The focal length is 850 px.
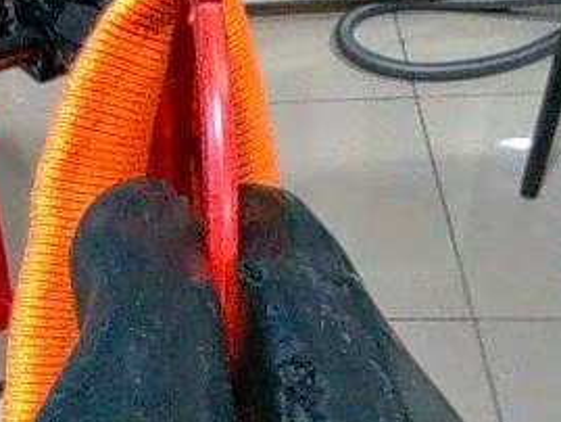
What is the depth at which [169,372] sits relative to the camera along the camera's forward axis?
0.06 meters

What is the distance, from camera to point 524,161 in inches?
57.96

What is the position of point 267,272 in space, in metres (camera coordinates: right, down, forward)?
(-0.001, 0.005, 0.076)

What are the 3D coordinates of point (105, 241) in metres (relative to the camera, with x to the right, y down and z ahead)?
(-0.016, 0.003, 0.077)

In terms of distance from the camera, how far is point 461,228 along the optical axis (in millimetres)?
1356

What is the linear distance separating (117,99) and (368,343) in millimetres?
56

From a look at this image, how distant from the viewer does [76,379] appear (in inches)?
2.48

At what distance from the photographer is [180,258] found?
7.4cm

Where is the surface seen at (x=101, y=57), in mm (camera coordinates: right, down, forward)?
(-24, -20, 108)

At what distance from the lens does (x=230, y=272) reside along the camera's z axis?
0.08m

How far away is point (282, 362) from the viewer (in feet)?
0.22

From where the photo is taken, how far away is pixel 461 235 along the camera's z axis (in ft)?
4.43

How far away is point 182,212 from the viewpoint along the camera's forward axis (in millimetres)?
83
